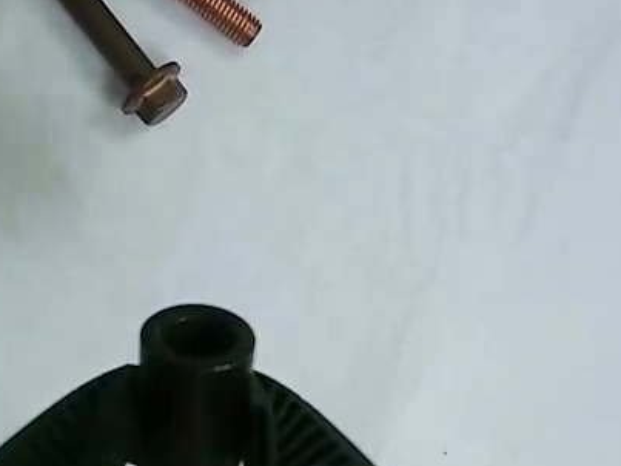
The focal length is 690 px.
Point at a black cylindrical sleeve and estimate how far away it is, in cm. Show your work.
Pixel: (196, 432)
Edges: (137, 414), (252, 418)
Size in the image = √((252 - 137)² + (418 - 414)²) = 115 px
Real size ≈ 2.1 cm
Distance from the camera = focal length × real size / size in the image = 690 × 2.1 / 115 = 12.6 cm
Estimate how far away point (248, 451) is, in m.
0.129
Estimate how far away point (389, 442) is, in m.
0.225
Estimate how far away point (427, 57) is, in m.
0.219
